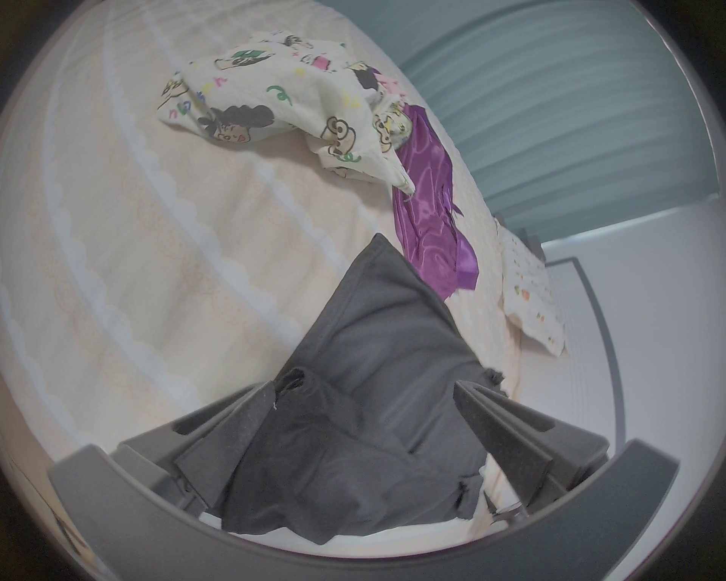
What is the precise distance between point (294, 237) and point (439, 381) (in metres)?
0.249

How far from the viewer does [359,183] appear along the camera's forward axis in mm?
222

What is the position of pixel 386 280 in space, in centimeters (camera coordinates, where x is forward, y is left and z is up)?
(20.4, -2.5, 1.0)

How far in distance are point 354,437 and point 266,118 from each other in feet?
0.870

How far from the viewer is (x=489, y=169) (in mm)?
1068

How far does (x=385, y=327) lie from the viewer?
0.629 ft

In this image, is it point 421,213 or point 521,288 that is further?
point 521,288

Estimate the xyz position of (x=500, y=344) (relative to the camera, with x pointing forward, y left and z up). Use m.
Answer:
(0.531, -0.435, -0.169)

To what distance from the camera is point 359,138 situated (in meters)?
0.144

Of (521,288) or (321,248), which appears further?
(521,288)

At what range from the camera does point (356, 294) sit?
17.6 centimetres

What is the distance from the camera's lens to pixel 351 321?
16.7 cm

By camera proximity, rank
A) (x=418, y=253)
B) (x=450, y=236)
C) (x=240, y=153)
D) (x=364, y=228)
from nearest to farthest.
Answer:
1. (x=240, y=153)
2. (x=364, y=228)
3. (x=418, y=253)
4. (x=450, y=236)

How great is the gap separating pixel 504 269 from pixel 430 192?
67.0 cm

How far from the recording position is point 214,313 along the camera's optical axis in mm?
105

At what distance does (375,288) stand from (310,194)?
4.34 inches

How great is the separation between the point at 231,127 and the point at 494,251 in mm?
883

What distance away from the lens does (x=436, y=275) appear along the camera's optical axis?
25.9 centimetres

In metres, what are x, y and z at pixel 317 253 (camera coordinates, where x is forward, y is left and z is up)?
(0.165, 0.039, 0.032)

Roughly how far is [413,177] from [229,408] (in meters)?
0.310

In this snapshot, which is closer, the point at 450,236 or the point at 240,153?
the point at 240,153

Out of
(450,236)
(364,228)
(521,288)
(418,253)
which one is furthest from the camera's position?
(521,288)

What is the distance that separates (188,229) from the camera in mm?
100
